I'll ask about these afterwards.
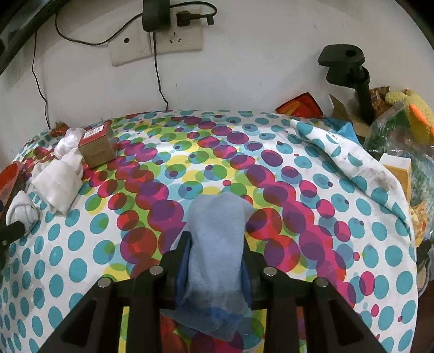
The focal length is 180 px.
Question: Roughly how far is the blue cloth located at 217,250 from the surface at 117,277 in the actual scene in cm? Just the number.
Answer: 9.2

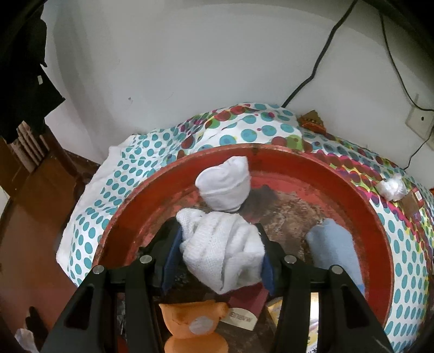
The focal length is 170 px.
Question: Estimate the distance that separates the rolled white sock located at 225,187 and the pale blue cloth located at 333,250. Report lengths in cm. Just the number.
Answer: 11.8

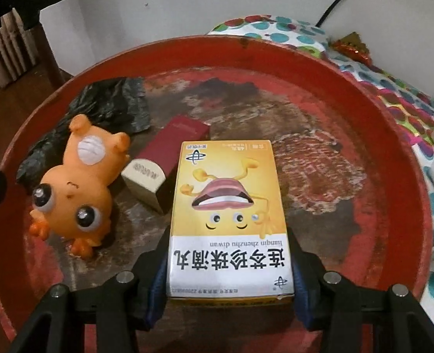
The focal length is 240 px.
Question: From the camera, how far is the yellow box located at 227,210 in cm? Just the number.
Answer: 10.7

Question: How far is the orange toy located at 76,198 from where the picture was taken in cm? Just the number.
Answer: 11.7

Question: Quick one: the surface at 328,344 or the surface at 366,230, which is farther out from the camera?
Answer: surface at 366,230

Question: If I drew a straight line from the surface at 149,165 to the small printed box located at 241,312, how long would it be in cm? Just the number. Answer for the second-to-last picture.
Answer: 40.5

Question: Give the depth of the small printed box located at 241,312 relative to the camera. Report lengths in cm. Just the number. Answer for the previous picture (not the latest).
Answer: 10.1

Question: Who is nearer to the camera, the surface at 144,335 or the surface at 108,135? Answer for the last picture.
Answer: surface at 144,335

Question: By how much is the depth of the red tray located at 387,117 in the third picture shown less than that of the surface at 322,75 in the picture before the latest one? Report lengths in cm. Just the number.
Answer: 5.9

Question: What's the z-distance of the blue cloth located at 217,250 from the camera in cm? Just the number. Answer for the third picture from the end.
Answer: 8.7

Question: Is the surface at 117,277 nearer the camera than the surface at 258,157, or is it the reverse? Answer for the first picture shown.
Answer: surface at 117,277

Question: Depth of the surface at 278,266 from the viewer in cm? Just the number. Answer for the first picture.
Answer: 11.4

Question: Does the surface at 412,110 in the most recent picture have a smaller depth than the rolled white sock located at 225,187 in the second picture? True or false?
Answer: False

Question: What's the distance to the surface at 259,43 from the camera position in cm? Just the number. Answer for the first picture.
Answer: 22.0

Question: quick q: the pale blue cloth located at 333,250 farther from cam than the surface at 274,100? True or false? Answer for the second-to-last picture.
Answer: False

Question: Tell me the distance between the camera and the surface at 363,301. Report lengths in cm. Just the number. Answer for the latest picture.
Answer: 6.4

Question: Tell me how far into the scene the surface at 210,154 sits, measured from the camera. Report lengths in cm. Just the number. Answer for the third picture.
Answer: 12.7

